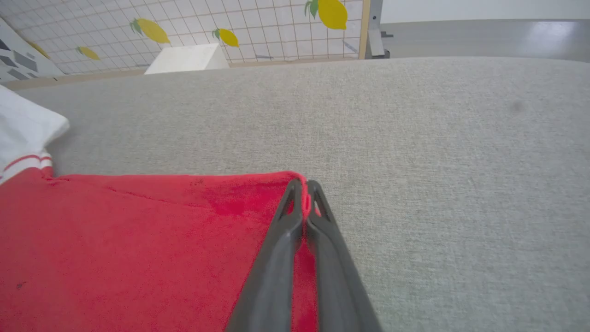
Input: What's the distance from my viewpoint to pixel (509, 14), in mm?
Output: 706
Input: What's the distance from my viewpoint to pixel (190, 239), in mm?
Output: 146
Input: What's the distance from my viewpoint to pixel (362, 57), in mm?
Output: 725
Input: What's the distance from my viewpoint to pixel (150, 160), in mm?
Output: 202
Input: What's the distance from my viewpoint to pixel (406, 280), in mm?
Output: 126
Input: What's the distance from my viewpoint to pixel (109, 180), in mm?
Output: 182
